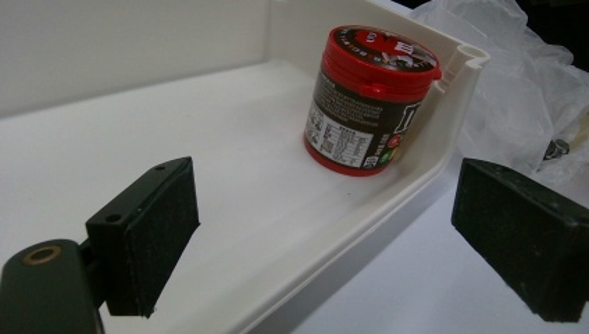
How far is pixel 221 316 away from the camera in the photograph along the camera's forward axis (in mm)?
127

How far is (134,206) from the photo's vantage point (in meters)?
0.068

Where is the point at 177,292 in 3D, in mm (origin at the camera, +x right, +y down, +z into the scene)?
(-51, 55, 131)

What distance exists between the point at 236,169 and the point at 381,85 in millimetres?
97

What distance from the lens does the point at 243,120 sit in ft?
0.730

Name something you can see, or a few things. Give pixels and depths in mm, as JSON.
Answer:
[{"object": "bin", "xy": [388, 209], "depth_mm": 148}, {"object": "red can", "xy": [368, 98], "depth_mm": 162}]

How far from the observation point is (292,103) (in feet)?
0.814

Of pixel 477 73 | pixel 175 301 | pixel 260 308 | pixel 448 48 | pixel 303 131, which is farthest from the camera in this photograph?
pixel 303 131

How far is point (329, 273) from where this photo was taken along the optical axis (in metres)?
0.151

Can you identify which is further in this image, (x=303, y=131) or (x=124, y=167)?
(x=303, y=131)

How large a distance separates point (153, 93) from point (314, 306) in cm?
18.8

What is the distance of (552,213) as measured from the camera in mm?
67

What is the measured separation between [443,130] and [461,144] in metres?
0.050

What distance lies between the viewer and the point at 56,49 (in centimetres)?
18.3

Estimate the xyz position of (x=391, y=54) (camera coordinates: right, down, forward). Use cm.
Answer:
(5.2, -6.0, 16.1)

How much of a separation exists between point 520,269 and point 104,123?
0.728 ft

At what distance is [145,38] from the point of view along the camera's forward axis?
0.214 m

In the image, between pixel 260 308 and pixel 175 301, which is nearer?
pixel 260 308
